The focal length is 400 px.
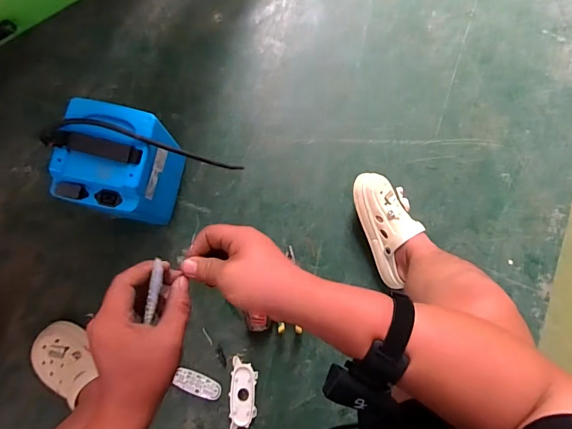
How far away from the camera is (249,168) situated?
97.3cm

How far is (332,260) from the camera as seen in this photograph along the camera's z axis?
0.948 meters

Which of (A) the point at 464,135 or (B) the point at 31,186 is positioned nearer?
(B) the point at 31,186

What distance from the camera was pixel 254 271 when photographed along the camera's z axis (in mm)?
368

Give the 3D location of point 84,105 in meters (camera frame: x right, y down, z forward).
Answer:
(-0.351, -0.191, 0.712)

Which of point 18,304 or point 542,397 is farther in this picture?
point 18,304

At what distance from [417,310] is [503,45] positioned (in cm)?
100.4

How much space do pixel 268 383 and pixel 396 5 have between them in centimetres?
101.1

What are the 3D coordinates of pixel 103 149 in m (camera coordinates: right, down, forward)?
(-0.311, -0.112, 0.700)

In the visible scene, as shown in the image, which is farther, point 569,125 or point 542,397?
point 569,125

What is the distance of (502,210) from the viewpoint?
39.44 inches

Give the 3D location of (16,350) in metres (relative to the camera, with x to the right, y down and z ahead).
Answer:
(-0.589, 0.297, 0.913)

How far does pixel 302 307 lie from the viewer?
1.181 ft

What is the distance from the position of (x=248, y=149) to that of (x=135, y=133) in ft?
1.089

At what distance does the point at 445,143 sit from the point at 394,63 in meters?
0.252

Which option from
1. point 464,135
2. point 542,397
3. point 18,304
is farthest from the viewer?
point 464,135

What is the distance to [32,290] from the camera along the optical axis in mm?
931

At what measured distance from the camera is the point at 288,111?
1010 millimetres

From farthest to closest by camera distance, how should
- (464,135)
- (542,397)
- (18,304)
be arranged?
(464,135) → (18,304) → (542,397)

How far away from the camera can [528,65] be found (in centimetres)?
105.8

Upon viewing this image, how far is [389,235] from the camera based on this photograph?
2.855 feet

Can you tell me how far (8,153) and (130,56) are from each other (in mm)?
359

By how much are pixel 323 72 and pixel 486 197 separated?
53.0 centimetres
